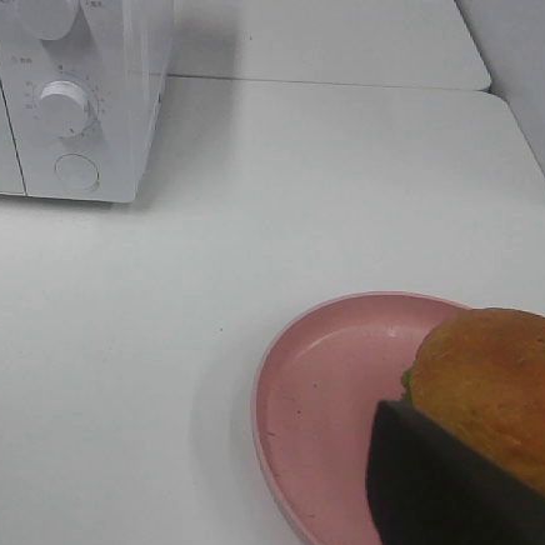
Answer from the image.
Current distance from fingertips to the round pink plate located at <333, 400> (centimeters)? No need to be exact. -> Roughly 30 cm.
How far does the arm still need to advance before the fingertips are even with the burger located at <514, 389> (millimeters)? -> Roughly 152 mm.
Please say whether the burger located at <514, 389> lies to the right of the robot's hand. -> Yes.
